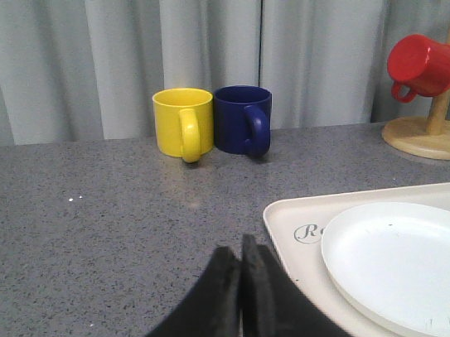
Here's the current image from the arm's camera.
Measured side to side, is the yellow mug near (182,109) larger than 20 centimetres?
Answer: Nope.
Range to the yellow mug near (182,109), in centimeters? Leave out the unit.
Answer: 56.3
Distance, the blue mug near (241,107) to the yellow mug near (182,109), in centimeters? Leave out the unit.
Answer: 8.2
